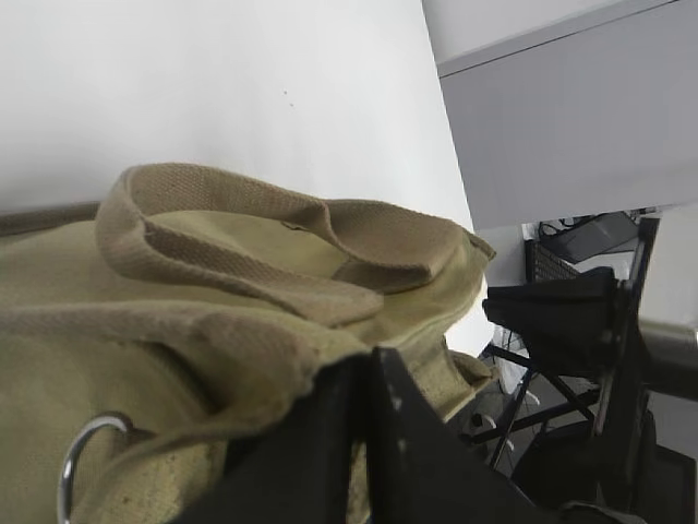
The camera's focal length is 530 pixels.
foreground pick, the grey wall panel at x=567, y=121 vs the spot at x=512, y=257: the grey wall panel at x=567, y=121
closer to camera (the spot at x=393, y=442 vs the spot at x=65, y=78): the spot at x=393, y=442
sensor-to-spot at x=29, y=70 distance: 11.3 inches
the spot at x=40, y=45 camera range: 11.5 inches
the spot at x=474, y=119 ↔ the grey wall panel at x=567, y=121 distance: 7.8 inches
greater camera distance (the spot at x=474, y=119, the spot at x=292, y=149): the spot at x=474, y=119
